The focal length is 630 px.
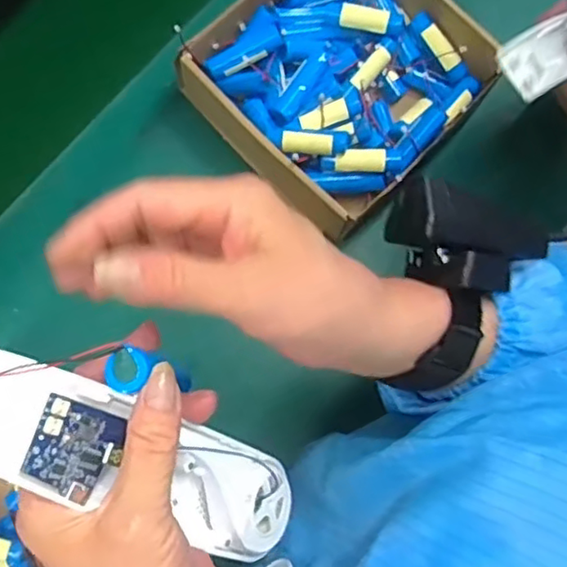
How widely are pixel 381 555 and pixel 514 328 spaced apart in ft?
0.39

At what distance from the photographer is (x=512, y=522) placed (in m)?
0.21

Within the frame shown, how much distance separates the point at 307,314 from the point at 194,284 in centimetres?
4.4

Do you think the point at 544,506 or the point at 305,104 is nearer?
the point at 544,506

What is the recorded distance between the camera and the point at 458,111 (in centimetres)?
48.8

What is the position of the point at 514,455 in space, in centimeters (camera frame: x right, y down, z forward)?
(7.8, 5.9, 21.9)

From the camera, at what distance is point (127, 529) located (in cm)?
21.9

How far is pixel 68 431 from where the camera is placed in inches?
9.36

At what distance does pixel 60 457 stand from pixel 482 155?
425 mm

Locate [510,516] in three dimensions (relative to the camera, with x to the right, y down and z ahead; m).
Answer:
(0.075, 0.078, 0.213)

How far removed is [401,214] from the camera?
28.3 cm

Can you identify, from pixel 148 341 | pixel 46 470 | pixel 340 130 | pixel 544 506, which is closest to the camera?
pixel 544 506

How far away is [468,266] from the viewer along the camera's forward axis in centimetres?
27.0

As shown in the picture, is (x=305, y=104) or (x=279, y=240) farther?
(x=305, y=104)

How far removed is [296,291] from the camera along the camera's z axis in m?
0.24

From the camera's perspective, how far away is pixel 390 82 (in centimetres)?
54.5

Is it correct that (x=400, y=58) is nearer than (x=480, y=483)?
No

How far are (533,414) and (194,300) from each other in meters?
0.13

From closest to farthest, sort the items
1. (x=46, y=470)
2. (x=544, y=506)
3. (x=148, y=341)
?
(x=544, y=506) → (x=46, y=470) → (x=148, y=341)

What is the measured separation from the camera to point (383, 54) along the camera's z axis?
51.9cm

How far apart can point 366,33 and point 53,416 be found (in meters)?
0.41

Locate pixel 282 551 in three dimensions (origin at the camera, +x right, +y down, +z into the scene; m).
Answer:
(-0.001, 0.144, 0.336)

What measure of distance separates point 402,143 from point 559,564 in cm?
35.8
